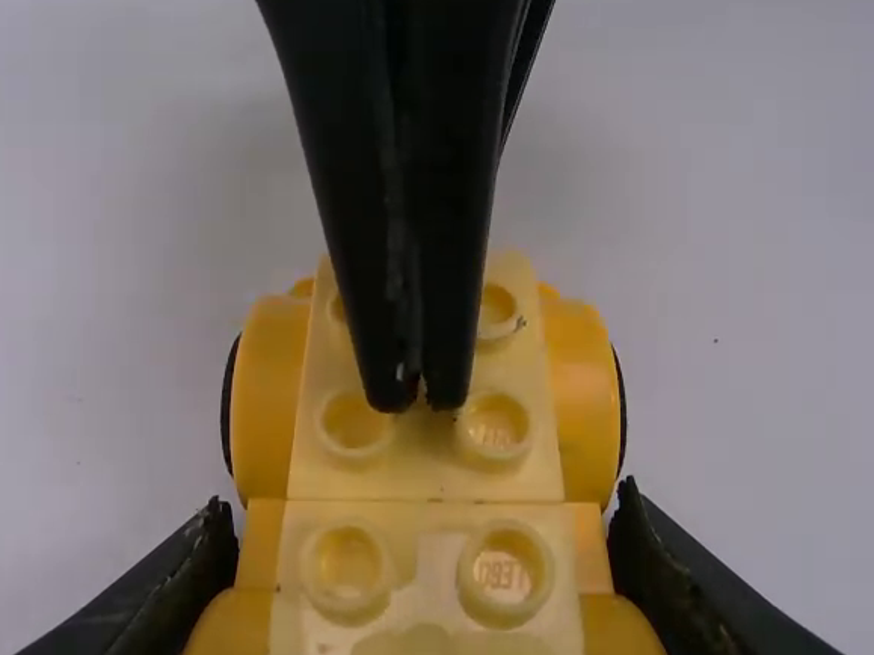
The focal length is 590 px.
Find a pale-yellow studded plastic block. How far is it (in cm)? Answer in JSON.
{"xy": [393, 589], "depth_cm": 5.9}
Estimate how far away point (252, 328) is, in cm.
8.6
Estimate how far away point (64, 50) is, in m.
0.185
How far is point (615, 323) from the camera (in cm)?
12.8
